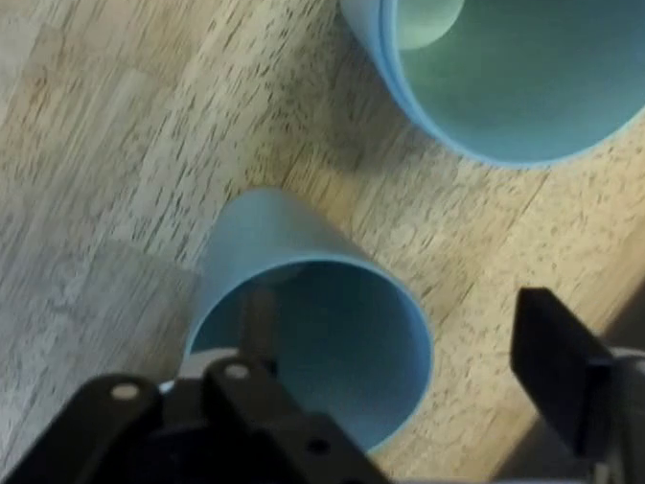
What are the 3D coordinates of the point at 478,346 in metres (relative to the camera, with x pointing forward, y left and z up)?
(0.414, -0.090, -0.060)

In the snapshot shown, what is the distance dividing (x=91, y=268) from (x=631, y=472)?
0.30 m

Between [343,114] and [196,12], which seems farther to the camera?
[343,114]

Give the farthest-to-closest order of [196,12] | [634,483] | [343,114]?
[343,114] → [196,12] → [634,483]

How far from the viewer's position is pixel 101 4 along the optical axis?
0.30 m

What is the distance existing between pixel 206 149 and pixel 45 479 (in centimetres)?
25.8

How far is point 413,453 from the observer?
1.433 ft

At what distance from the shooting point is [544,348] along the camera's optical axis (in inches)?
6.01

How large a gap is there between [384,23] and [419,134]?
16.9cm

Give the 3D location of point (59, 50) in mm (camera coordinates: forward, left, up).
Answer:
(308, 118, 86)

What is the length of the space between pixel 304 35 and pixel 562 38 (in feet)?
0.39

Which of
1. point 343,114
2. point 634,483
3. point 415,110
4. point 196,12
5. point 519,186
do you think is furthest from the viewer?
point 519,186

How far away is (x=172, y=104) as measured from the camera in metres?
0.33

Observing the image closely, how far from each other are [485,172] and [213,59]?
0.496 feet

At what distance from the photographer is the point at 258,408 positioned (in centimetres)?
11.0

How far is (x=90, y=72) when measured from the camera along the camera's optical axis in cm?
31.4

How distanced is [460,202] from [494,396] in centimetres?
12.9

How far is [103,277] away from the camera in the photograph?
35.3 centimetres

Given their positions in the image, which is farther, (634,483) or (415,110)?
(415,110)

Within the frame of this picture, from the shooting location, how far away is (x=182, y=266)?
359 mm

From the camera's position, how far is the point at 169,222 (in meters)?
0.35

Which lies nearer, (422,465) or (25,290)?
(25,290)

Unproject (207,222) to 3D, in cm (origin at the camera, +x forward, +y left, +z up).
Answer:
(35.3, 5.9, 1.0)
